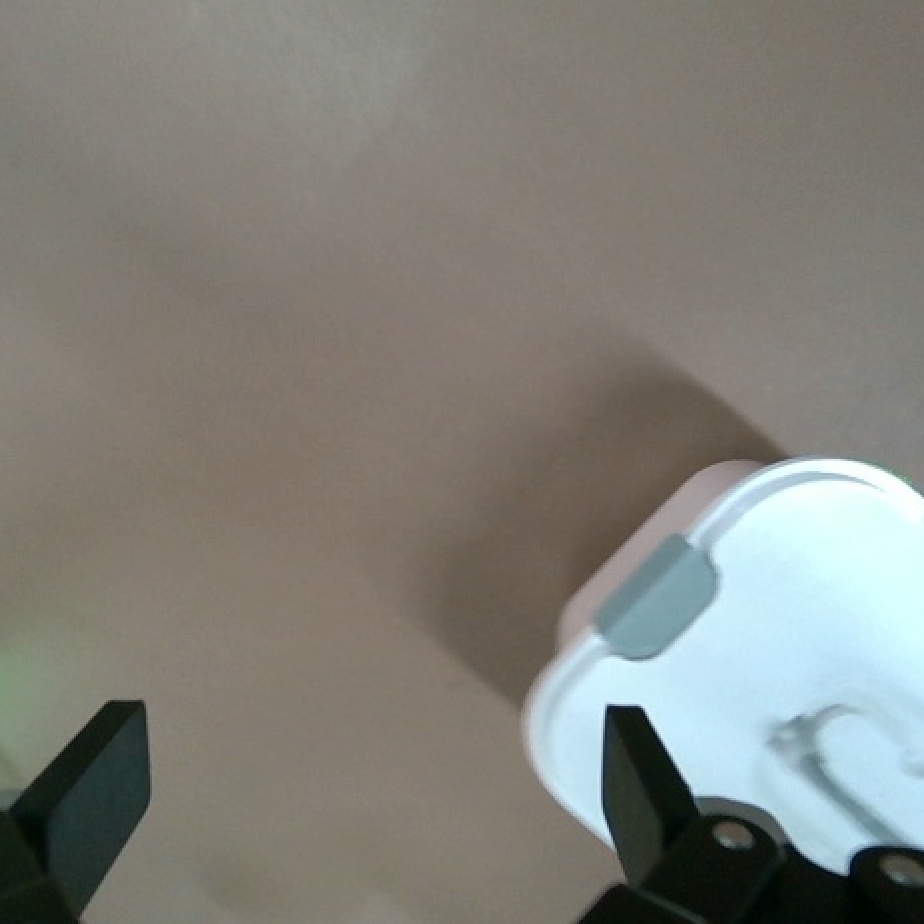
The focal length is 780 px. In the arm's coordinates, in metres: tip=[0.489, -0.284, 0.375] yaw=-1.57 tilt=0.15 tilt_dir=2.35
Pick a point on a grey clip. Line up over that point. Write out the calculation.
Grey clip: pixel (659, 597)
Spot straight below the gripper: (466, 438)
Gap right in the image: about 0.102 m
Gap up in the image: about -0.052 m
Image right, in the arm's axes = (cos(yaw), sin(yaw)) = (cos(-1.57), sin(-1.57)) = (0.001, -1.000)
Image up, in the arm's axes = (-sin(yaw), cos(yaw)) = (1.000, 0.001)
Move = gap right * image right + gap up * image up = 0.102 * (0.001, -1.000) + (-0.052) * (1.000, 0.001) = (-0.052, -0.102) m
New position = tip + move = (0.489, -0.284) + (-0.052, -0.102) = (0.437, -0.386) m
Length of the move = sqrt((-0.052)^2 + (-0.102)^2) = 0.114 m
Already lined up (within 0.02 m)? 0.114 >= 0.02, so no
